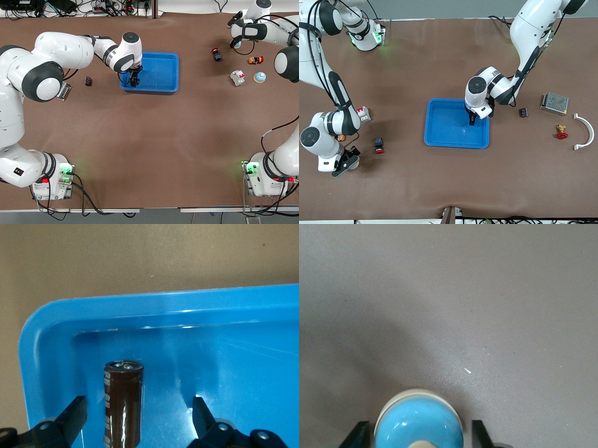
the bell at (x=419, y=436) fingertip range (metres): 0.041
